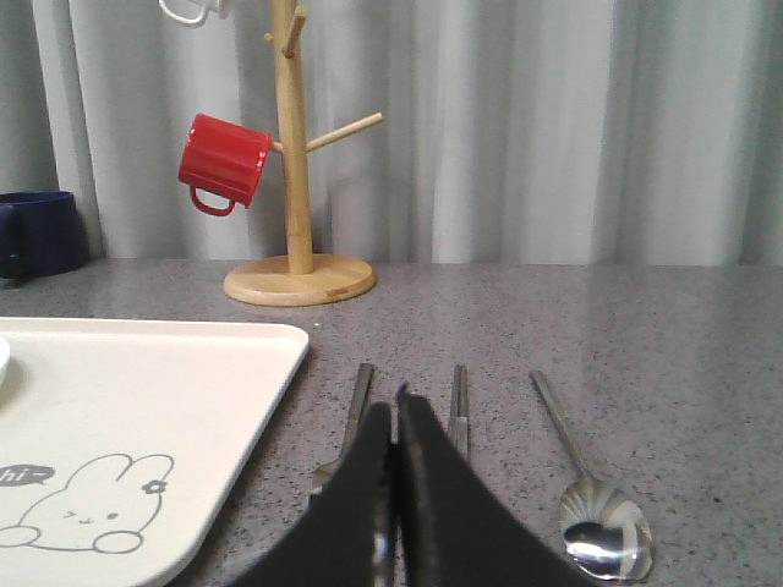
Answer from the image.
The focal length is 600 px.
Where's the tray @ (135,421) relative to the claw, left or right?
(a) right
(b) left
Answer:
b
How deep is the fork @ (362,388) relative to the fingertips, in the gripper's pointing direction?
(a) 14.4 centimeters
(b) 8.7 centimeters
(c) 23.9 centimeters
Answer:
c
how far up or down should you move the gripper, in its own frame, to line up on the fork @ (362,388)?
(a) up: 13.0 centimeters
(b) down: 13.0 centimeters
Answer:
b
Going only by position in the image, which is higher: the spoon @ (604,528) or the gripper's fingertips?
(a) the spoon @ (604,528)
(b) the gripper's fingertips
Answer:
b
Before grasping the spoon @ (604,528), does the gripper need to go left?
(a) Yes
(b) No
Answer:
b
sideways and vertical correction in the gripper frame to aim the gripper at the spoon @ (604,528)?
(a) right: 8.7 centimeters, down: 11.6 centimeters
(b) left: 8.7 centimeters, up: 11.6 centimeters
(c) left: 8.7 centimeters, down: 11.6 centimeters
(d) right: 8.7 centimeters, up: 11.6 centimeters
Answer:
a
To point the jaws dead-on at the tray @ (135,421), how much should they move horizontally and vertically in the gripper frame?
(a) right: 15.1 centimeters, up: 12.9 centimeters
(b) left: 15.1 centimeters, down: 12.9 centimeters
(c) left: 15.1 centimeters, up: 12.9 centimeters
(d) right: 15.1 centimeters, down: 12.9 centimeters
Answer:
b
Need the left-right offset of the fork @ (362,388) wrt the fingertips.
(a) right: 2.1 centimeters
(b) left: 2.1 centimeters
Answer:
b
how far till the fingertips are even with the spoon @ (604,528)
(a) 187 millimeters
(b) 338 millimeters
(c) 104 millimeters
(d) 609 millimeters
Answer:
c
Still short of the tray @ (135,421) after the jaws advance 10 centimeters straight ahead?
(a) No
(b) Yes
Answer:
b
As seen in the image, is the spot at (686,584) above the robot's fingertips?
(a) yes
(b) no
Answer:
b
